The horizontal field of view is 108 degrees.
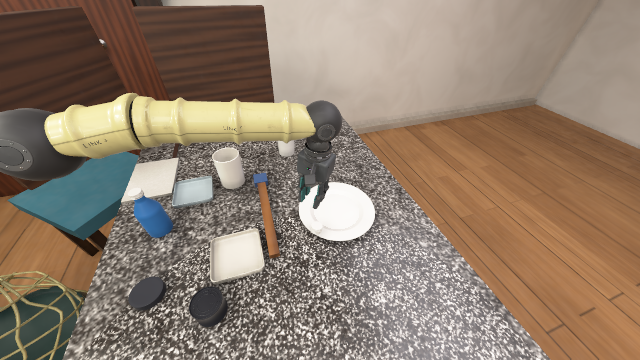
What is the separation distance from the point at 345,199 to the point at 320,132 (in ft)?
1.41

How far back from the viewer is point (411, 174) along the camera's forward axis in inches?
84.46

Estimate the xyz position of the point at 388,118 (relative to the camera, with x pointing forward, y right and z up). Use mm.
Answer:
(2726, 800, 718)

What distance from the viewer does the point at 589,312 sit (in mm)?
1301

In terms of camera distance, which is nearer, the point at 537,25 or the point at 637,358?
the point at 637,358

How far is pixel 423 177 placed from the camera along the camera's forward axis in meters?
2.12

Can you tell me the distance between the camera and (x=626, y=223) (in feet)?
5.84

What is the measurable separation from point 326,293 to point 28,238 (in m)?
2.19

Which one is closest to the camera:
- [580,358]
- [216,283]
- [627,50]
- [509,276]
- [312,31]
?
[216,283]

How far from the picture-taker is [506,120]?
2980mm

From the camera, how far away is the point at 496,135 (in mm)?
2698

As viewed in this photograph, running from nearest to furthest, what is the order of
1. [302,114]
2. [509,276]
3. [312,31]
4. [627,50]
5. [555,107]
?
[302,114] < [509,276] < [312,31] < [627,50] < [555,107]

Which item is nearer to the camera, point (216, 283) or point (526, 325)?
point (216, 283)

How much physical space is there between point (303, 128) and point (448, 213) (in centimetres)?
174.2

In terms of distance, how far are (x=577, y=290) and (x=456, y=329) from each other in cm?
150.4

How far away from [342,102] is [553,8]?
8.151 feet

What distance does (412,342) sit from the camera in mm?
531

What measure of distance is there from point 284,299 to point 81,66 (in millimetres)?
1139

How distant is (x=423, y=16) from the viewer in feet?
6.87

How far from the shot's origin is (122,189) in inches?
47.13

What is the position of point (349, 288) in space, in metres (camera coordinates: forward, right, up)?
(0.617, 0.078, -0.287)

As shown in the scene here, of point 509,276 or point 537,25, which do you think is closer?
point 509,276

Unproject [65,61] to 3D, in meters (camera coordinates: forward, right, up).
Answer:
(0.844, -0.920, 0.429)
